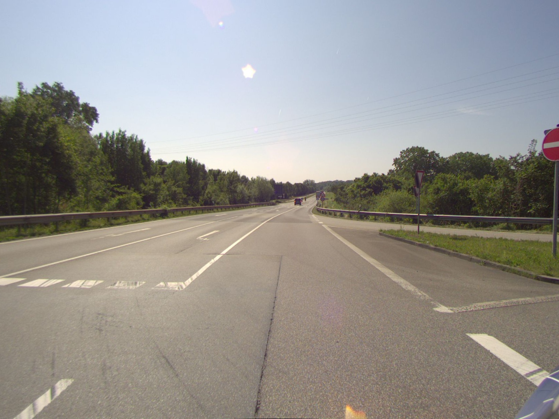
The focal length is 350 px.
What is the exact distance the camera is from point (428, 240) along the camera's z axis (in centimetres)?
1179

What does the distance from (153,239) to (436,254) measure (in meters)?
9.40

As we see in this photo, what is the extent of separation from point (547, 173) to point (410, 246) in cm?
1700

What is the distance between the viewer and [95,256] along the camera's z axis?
8.73 meters

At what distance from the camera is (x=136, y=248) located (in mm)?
10451

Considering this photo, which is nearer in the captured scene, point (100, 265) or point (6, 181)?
point (100, 265)

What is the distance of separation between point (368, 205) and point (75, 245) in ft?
150

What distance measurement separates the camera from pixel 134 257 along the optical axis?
8529mm

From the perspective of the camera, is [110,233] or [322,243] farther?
[110,233]

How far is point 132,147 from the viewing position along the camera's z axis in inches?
1963

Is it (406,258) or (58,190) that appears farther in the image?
(58,190)

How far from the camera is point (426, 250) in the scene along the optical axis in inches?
412

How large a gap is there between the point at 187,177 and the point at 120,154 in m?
20.6

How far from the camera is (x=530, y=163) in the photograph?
76.0 ft

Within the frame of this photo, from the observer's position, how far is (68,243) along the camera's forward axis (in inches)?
434

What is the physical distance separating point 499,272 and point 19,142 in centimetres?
2122

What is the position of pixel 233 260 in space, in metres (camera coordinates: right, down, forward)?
(-1.13, 1.19, 8.49)

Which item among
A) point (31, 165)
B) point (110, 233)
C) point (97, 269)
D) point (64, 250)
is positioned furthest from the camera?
point (31, 165)

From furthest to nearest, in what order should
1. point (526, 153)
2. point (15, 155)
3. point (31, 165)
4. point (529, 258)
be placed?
point (526, 153) > point (31, 165) > point (15, 155) > point (529, 258)

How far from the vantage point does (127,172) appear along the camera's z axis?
4829 centimetres

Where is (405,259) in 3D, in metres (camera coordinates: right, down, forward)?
(3.18, 1.22, 8.79)

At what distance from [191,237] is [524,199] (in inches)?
902

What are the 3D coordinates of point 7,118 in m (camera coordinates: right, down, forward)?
(-12.83, -4.15, 16.32)
